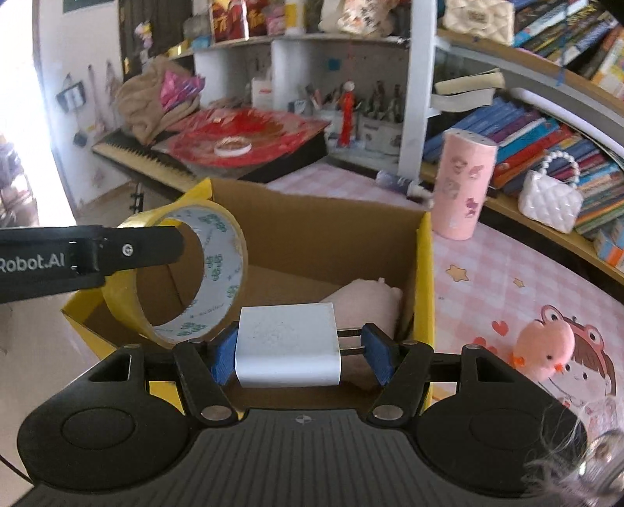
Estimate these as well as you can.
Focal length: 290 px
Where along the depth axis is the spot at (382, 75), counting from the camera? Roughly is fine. 27 in
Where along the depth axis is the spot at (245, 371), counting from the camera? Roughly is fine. 4 in
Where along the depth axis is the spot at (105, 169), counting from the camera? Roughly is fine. 78 in
